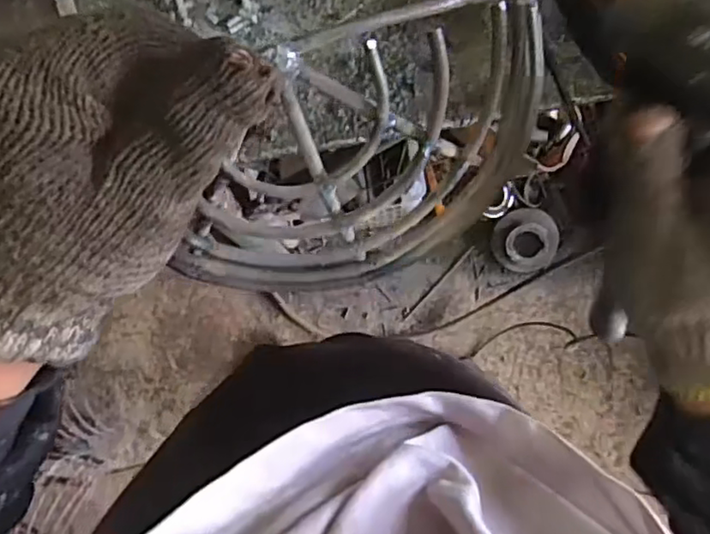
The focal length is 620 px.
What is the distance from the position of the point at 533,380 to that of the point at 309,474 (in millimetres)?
1111

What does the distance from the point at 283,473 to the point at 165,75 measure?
0.490 feet

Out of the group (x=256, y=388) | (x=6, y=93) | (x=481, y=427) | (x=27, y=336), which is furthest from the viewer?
(x=256, y=388)

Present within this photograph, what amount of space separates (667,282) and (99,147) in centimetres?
20.6

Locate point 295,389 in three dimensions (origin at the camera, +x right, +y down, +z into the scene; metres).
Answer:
(-0.034, 0.072, 0.386)

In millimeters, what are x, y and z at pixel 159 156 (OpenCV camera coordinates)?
(-59, -34, 191)

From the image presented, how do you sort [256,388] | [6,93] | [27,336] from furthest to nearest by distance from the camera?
[256,388]
[27,336]
[6,93]

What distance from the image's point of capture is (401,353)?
382 millimetres

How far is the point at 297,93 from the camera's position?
0.204 metres

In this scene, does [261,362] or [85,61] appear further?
[261,362]

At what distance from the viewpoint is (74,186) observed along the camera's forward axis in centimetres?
18.9

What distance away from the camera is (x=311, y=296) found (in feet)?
4.374

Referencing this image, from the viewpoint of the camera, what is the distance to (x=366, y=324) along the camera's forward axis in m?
1.310

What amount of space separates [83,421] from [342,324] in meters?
0.525

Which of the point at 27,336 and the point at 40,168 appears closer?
the point at 40,168

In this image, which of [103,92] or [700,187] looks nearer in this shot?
[103,92]

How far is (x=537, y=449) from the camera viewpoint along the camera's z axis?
0.896 ft

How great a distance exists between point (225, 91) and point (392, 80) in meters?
0.291

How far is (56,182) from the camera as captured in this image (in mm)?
186

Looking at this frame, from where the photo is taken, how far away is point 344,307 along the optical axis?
1325mm

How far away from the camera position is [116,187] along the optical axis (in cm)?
19.1

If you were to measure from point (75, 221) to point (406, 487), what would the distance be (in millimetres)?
155

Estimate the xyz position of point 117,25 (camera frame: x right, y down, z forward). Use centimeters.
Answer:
(-7.0, -7.2, 18.6)
